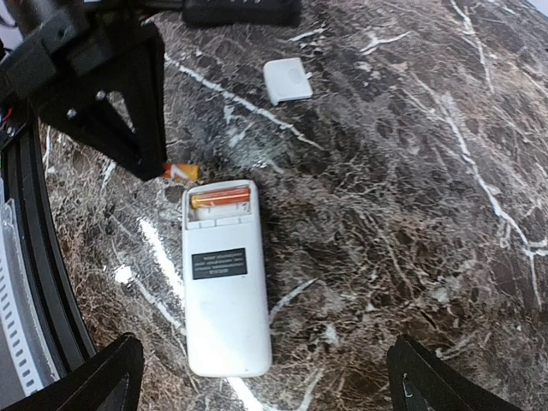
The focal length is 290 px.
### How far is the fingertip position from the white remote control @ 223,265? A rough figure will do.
approx. 0.09 m

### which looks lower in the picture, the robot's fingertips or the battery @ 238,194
the robot's fingertips

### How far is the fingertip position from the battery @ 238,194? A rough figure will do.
approx. 0.12 m

